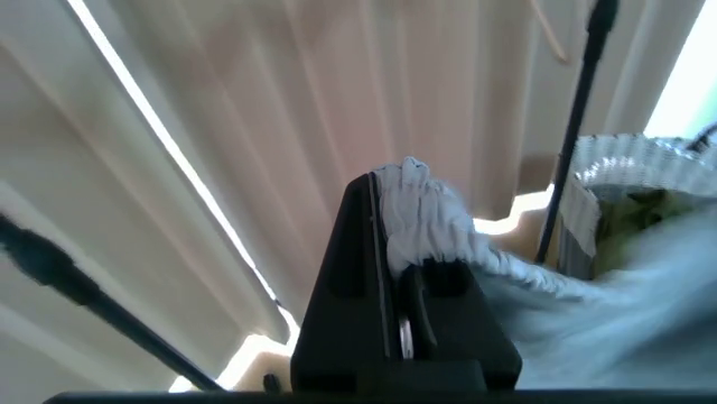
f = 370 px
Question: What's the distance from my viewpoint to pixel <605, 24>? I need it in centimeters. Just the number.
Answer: 50.9

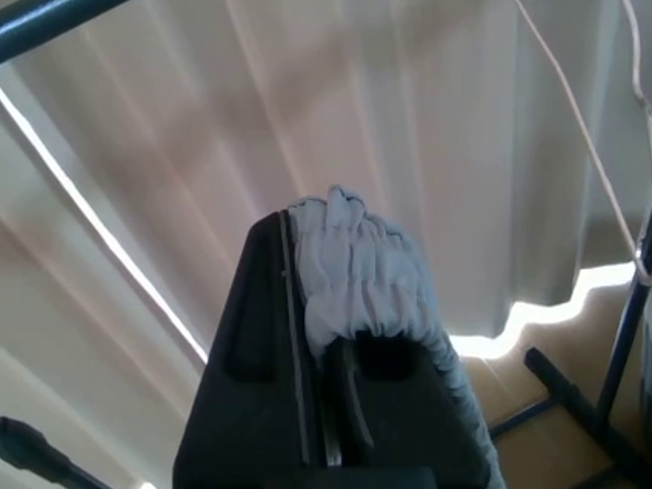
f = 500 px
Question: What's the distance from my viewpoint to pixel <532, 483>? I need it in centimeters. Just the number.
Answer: 105.5

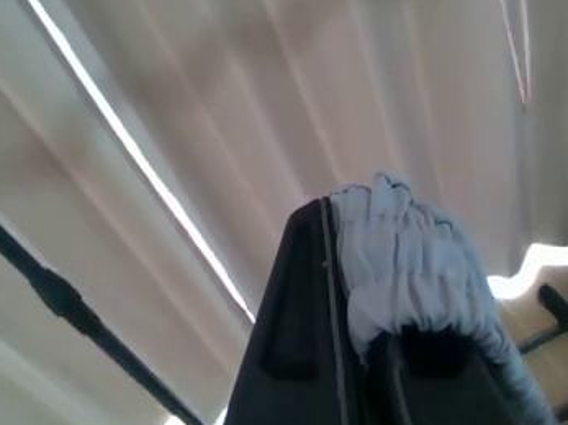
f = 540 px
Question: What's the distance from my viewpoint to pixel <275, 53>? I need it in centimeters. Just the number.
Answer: 81.8

